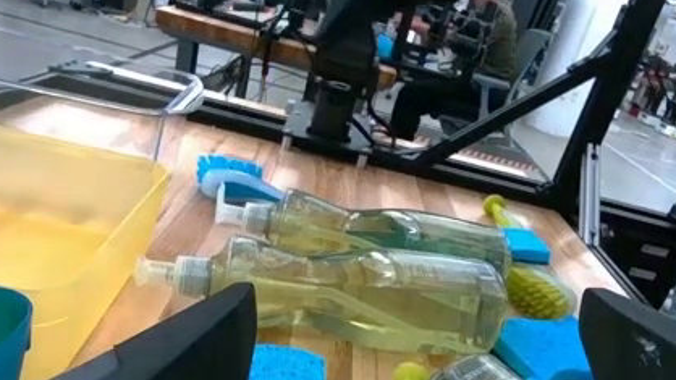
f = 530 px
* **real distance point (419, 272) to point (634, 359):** 30.3 centimeters
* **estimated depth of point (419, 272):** 38.4 centimeters
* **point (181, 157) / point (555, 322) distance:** 47.2 centimeters
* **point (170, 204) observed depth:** 54.8 centimeters
